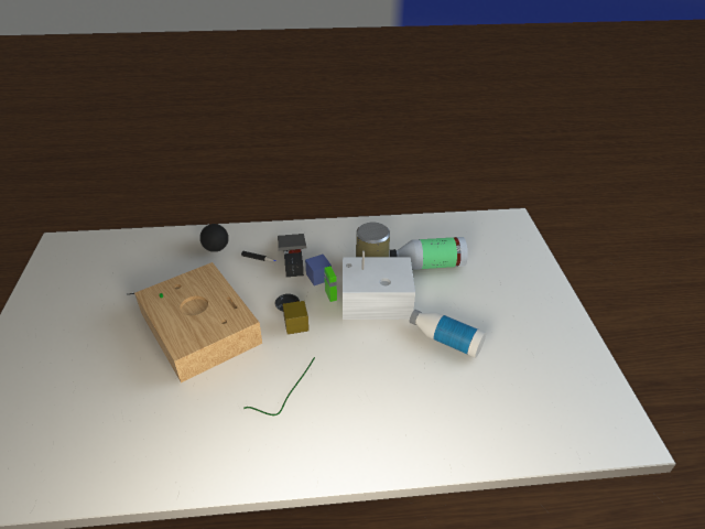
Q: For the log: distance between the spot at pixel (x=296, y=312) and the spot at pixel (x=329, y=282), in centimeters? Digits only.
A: 10
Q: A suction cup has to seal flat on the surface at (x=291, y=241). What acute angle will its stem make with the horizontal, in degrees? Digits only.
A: 69
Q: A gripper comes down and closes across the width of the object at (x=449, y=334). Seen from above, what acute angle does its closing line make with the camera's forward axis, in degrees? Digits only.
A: 32
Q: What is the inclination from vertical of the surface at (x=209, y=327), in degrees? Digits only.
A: 90
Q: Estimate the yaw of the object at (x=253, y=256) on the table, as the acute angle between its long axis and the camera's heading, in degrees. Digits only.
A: 72
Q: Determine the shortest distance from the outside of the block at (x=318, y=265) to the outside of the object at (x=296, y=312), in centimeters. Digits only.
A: 9
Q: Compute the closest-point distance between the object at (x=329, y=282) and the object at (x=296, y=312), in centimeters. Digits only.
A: 6
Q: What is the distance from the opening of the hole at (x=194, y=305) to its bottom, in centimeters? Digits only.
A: 1
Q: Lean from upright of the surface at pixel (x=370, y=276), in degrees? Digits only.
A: 90
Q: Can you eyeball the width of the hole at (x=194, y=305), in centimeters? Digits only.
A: 5
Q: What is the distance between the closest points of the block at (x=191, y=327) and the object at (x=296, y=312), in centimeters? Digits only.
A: 5
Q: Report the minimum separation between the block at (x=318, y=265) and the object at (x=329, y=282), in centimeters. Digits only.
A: 3
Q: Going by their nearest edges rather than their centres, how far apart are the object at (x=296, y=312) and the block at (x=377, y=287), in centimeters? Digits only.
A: 7
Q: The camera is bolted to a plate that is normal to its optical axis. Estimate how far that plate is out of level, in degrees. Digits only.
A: 49
